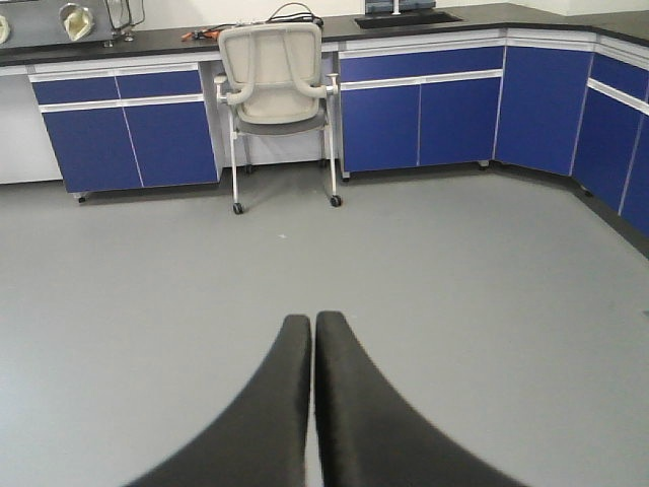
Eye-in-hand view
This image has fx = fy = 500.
Query: what is the distance from camera to the spot at (287, 250) minus the distance to the spot at (104, 351)
Result: About 50 cm further away.
Query: Tell me the distance from the viewpoint to the spot at (334, 213).
Result: The camera is 232 cm from the spot at (334, 213).
Query: Looking at this photo, what's the depth of the spot at (116, 30)?
Result: Close to 237 cm.
Query: What's the depth to the spot at (118, 461)?
Result: I'd estimate 119 cm.
Query: How far away does the spot at (636, 183) sit from the point where this was shot?
Result: Close to 187 cm.
